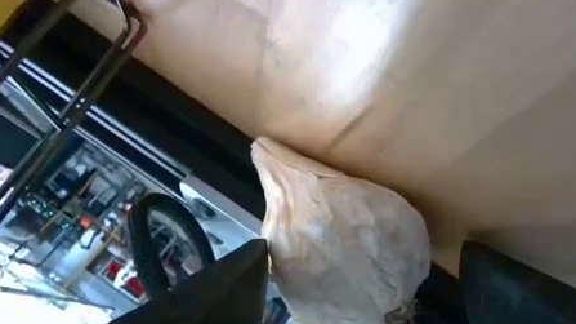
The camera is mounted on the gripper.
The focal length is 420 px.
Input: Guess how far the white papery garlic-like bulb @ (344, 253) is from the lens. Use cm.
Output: I'd say 9.1 cm.
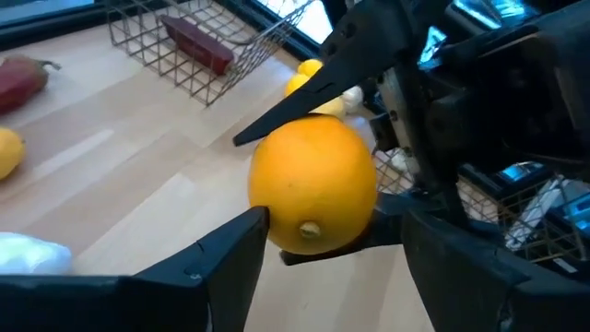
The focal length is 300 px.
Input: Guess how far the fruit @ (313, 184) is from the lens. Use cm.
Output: I'd say 10.6 cm.
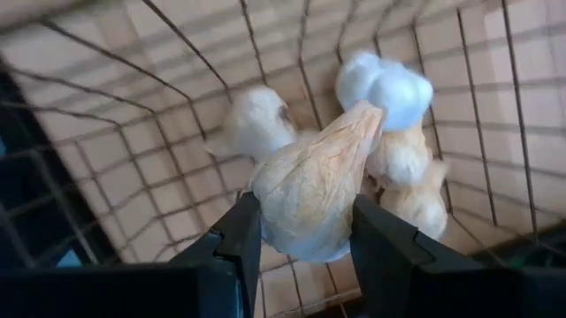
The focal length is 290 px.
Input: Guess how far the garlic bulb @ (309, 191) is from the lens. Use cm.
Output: I'd say 9.1 cm.
